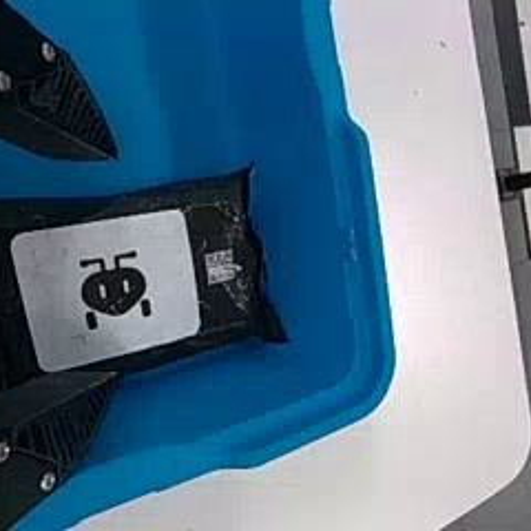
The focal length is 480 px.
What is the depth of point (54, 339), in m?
0.181
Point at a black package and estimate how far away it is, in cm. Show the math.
Location: (102, 282)
Endpoints: (93, 197), (121, 369)
Size in pixels = sqrt((121 - 93)**2 + (369 - 197)**2) = 174 px
Physical size ~ 7.1 cm
Distance = focal length * physical size / size in pixels = 480 * 7.1 / 174 = 19.6 cm
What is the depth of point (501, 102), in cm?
155.1
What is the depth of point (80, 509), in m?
0.153
